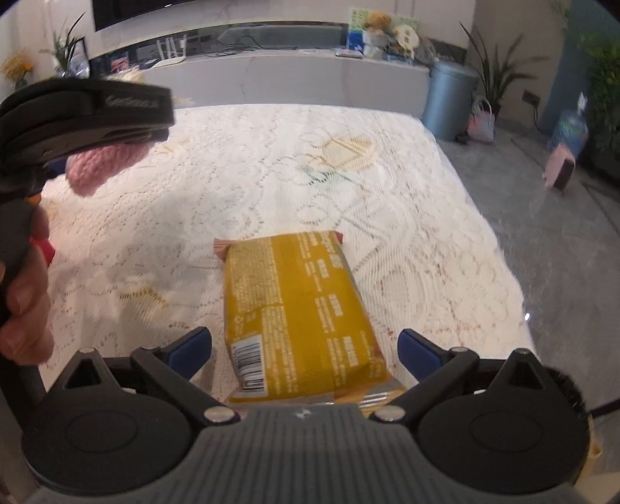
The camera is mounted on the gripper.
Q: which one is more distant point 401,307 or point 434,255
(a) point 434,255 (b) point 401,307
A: a
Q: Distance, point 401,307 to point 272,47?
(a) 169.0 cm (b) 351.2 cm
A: a
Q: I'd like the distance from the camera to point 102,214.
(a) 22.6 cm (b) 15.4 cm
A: a
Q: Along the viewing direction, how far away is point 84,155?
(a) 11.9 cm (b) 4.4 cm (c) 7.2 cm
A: a
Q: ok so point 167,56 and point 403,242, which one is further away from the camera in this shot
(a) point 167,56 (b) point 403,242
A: a
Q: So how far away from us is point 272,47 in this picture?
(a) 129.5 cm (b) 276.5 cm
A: a
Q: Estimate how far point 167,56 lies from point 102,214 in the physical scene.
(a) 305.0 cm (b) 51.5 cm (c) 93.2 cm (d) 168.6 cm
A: d
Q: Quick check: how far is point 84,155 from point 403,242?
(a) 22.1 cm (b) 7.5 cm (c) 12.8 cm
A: a
